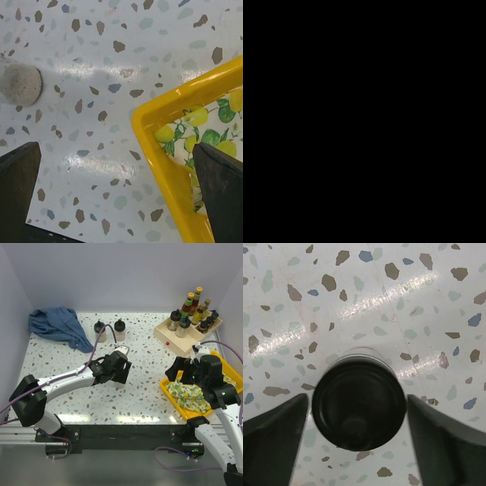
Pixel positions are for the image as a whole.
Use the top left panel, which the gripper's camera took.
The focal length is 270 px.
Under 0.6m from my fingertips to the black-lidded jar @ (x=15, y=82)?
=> Yes.
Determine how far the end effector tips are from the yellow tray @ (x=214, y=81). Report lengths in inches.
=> Around 6.1in to the yellow tray @ (x=214, y=81).
